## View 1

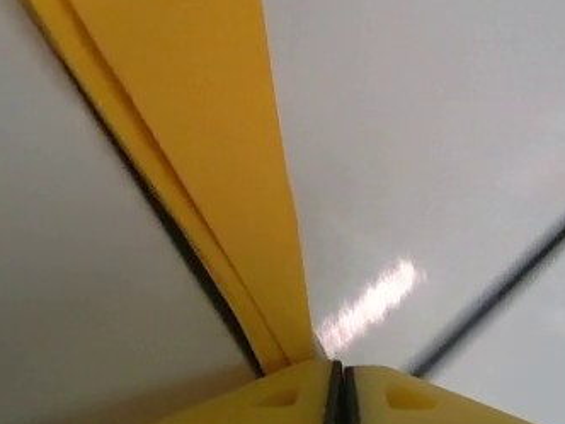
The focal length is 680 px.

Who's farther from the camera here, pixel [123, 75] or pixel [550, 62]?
Comparing how far pixel [123, 75] and pixel [550, 62] are from the camera, the farther is pixel [550, 62].

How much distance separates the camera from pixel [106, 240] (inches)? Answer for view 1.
Seen from the camera, pixel [106, 240] lies at a depth of 3.3 inches.

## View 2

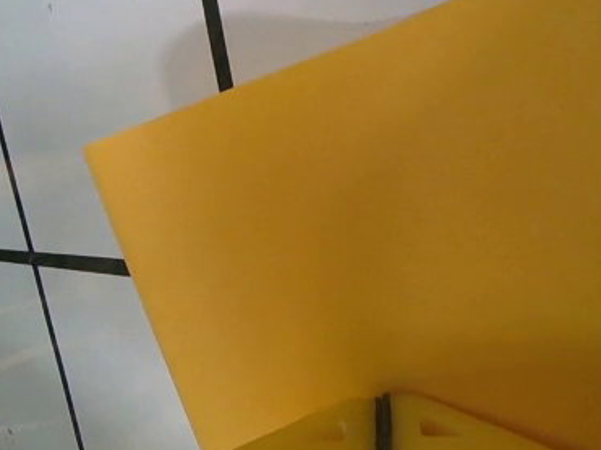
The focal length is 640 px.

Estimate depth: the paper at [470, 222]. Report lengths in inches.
From the look of it, the paper at [470, 222] is 2.9 inches from the camera.

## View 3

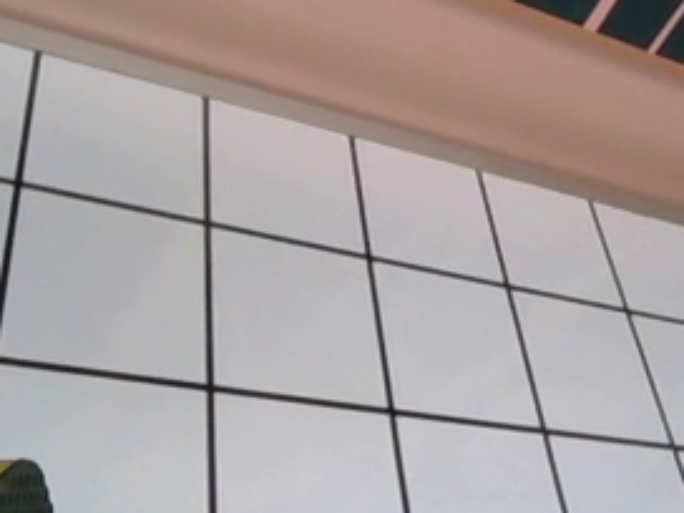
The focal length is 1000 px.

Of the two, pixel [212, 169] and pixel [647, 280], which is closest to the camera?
Out of pixel [212, 169] and pixel [647, 280], closest to the camera is pixel [212, 169].

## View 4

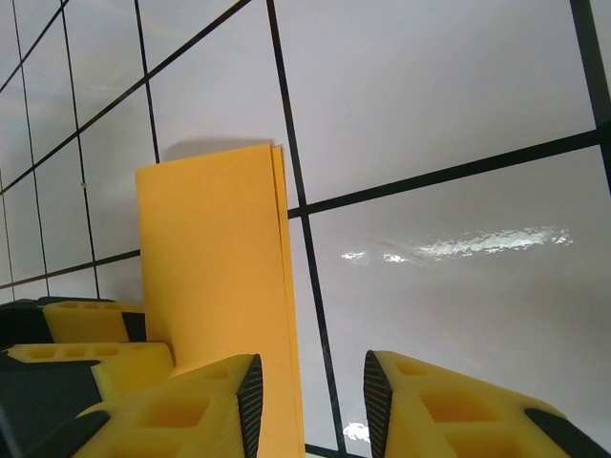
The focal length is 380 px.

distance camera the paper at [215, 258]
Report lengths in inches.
The paper at [215, 258] has a depth from the camera of 7.1 inches.

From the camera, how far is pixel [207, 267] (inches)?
Along the camera's viewing axis, pixel [207, 267] is 7.1 inches out.

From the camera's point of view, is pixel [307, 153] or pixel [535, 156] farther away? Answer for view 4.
Of the pair pixel [535, 156] and pixel [307, 153], the one farther out is pixel [307, 153].

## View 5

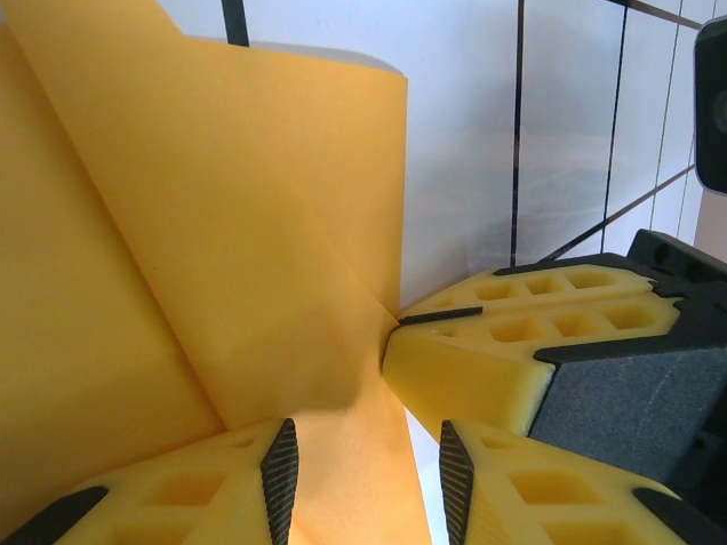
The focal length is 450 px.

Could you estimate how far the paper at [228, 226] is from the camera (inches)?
The paper at [228, 226] sits 2.9 inches from the camera.

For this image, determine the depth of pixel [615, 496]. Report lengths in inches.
The distance from the camera to pixel [615, 496] is 2.4 inches.

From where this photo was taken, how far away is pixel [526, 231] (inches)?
Pixel [526, 231] appears at a camera distance of 6.5 inches.

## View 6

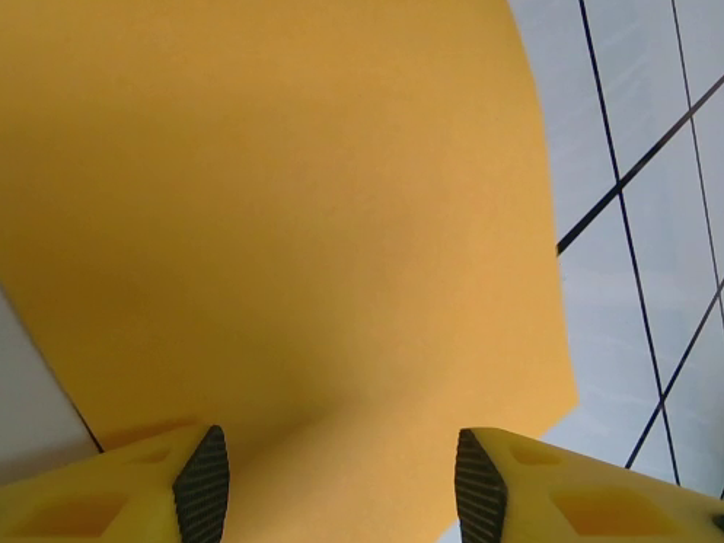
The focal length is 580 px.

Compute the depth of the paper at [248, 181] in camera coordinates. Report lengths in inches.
From the lens, the paper at [248, 181] is about 4.1 inches away.

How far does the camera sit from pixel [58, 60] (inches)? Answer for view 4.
The picture puts pixel [58, 60] at a depth of 11.7 inches.

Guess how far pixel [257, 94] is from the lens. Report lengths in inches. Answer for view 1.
Seen from the camera, pixel [257, 94] lies at a depth of 3.5 inches.

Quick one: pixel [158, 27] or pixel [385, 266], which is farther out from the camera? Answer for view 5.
Seen from the camera, of pixel [385, 266] and pixel [158, 27] the further one is pixel [385, 266].

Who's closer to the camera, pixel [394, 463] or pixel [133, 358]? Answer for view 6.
Comparing pixel [394, 463] and pixel [133, 358], the smaller distance from the camera belongs to pixel [133, 358].

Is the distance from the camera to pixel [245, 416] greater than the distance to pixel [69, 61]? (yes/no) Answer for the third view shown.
No.

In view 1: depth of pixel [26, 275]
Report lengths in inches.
Looking through the camera, pixel [26, 275] is about 3.1 inches away.

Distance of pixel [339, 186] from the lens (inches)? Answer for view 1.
Pixel [339, 186] has a depth from the camera of 3.8 inches.

